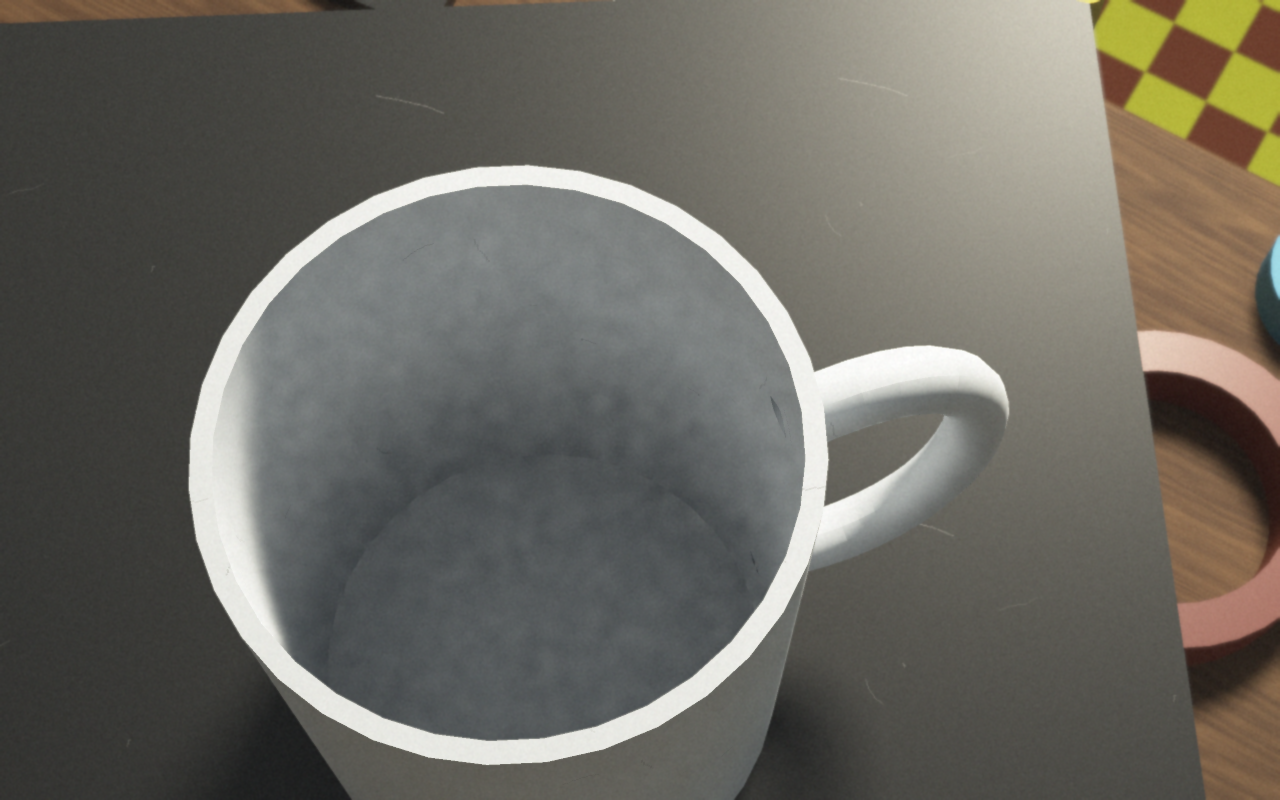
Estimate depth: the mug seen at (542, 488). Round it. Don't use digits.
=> Thirty-eight centimetres.
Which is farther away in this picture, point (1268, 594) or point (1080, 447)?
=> Point (1268, 594).
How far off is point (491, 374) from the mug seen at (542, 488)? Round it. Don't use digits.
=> Four centimetres.
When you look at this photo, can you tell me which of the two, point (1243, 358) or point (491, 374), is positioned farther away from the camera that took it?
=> Point (1243, 358).
